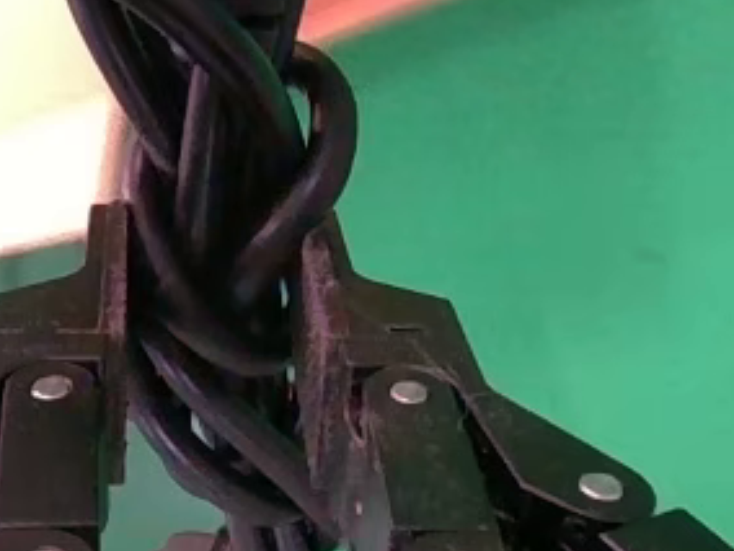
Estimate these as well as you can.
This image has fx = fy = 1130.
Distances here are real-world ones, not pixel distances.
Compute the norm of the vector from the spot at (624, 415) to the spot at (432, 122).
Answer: 12.8 centimeters.
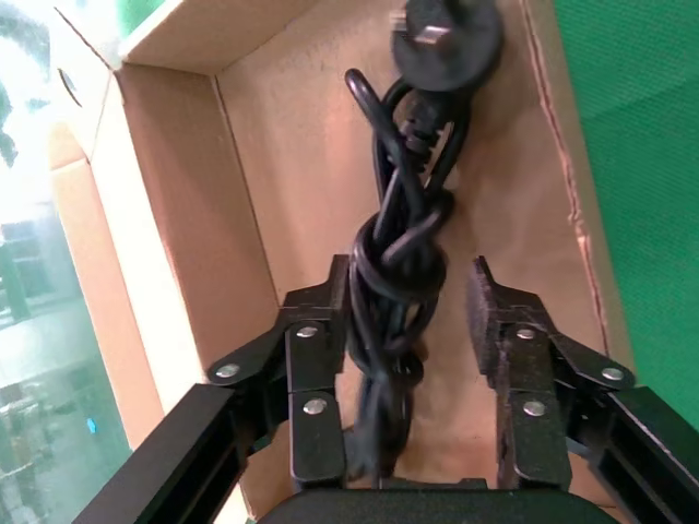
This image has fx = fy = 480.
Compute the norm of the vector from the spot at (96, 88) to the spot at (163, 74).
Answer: 3.9 centimeters.
